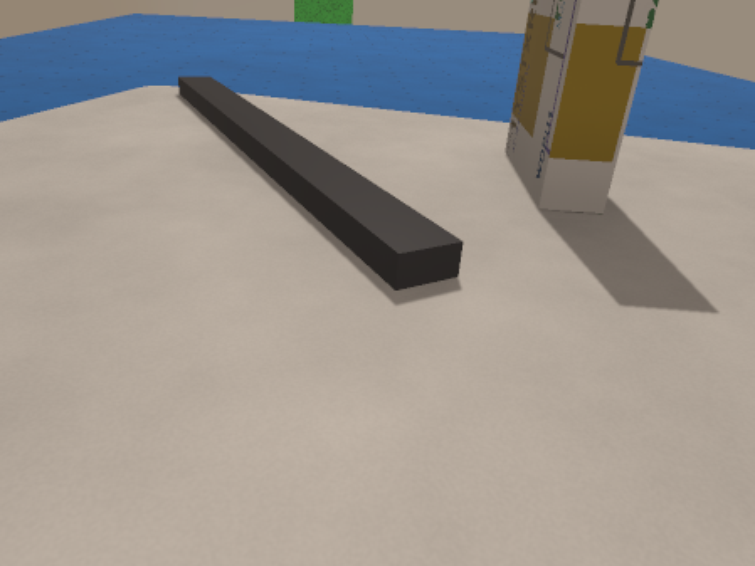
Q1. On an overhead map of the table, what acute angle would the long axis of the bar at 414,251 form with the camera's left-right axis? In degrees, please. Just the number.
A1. 61

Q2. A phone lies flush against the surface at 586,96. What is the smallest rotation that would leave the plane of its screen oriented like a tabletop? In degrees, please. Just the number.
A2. 90

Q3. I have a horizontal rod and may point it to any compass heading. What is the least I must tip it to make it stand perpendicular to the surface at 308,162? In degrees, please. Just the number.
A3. 90

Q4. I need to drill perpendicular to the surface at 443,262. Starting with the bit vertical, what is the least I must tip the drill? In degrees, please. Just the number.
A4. 90

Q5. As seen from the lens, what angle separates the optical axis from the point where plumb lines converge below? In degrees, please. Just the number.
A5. 61

